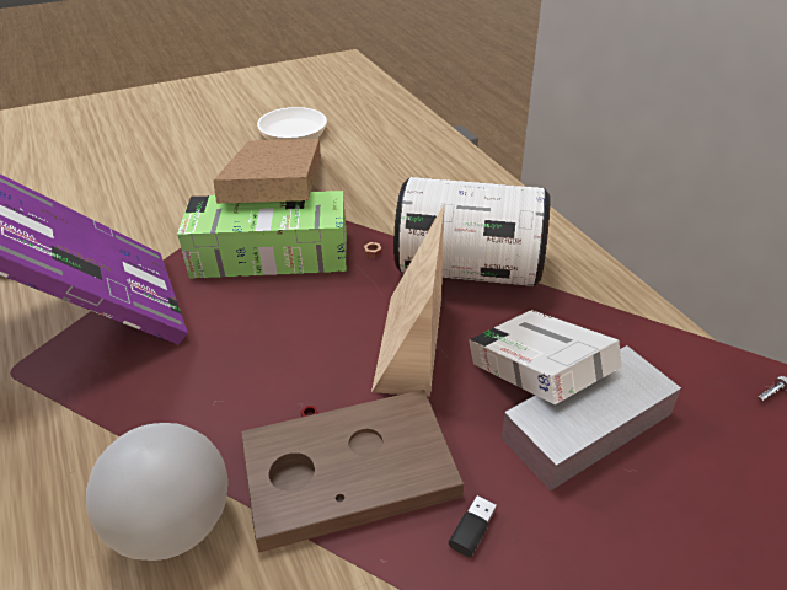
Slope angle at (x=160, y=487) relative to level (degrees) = 37
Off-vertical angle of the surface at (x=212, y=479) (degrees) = 23
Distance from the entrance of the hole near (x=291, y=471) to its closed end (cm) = 1.1
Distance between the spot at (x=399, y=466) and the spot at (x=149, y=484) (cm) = 13.1
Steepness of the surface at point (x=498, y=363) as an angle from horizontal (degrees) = 90
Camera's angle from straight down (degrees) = 50
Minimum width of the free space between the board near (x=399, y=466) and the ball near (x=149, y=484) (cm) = 1.3
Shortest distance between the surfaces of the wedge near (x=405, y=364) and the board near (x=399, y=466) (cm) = 0.5
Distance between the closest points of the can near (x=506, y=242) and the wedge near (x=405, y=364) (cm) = 0.5
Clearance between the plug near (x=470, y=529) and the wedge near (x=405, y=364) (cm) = 8.1
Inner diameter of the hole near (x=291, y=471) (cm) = 2.5
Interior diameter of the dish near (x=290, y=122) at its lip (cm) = 6.8
